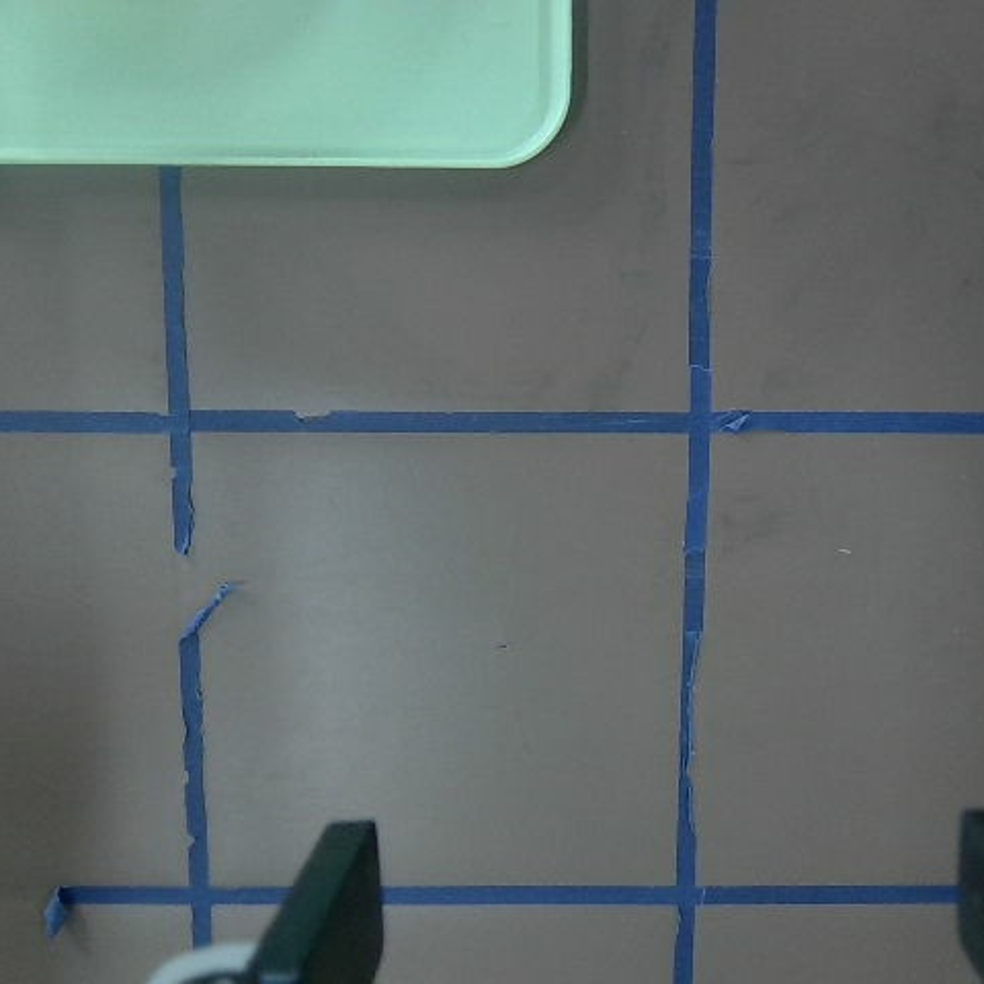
**Question:** In the end effector's frame, what is the left/right and up/down move toward the rectangular mint-green tray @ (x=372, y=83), in inches? Return JSON. Use signs: + is left and up.
**Answer:** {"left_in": 4.4, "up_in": 8.3}

**Question:** remaining gripper advance to the rectangular mint-green tray, in inches? Return JSON.
**Answer:** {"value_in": 11.1}

